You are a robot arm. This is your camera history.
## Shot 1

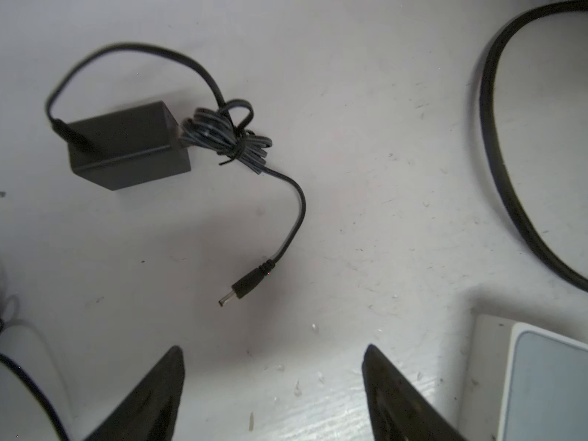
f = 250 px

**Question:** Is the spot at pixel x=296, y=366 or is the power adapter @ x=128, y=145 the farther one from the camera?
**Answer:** the spot at pixel x=296, y=366

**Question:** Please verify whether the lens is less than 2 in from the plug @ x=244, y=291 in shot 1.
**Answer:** no

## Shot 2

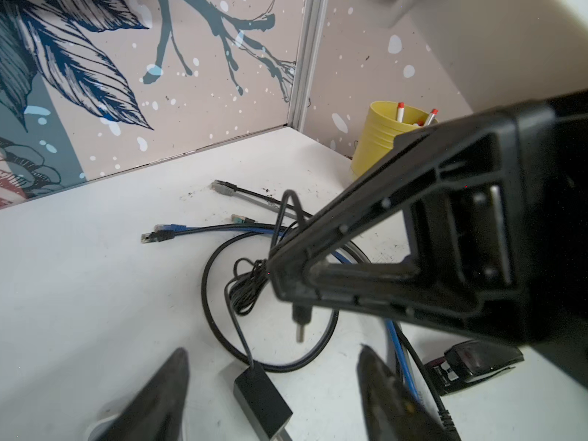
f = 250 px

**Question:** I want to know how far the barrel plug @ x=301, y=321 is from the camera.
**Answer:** about 4 in

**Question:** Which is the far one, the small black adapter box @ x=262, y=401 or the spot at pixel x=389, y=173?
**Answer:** the small black adapter box @ x=262, y=401

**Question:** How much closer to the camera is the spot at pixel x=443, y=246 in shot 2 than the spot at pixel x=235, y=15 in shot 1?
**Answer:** 3 in

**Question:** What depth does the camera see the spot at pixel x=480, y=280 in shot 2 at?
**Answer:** about 3 in

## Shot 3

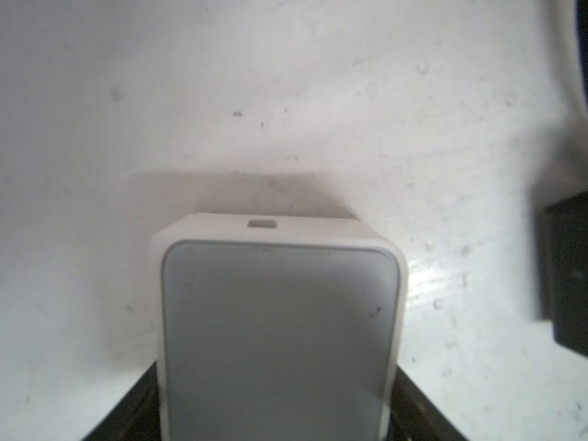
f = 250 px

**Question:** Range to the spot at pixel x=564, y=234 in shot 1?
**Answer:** about 7 in

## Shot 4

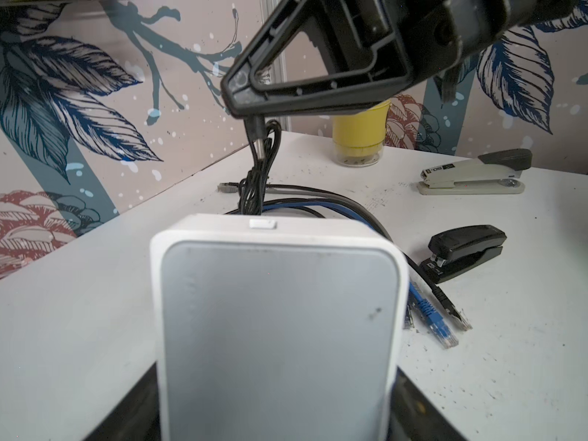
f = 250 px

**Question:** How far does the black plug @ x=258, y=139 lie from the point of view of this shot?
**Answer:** about 5 in

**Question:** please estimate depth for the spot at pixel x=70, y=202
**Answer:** about 18 in

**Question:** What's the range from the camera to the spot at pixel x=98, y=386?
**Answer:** about 9 in

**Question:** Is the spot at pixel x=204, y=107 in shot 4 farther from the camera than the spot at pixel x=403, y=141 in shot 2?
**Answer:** yes

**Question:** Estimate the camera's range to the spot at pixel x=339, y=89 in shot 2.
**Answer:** about 26 in

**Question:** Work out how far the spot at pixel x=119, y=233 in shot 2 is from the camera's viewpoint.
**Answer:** about 13 in

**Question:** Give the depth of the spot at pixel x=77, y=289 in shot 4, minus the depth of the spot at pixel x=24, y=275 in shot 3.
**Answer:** 10 in

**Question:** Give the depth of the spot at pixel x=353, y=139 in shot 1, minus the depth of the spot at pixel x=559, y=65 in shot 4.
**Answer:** -12 in

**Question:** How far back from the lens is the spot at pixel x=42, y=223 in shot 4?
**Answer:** about 17 in

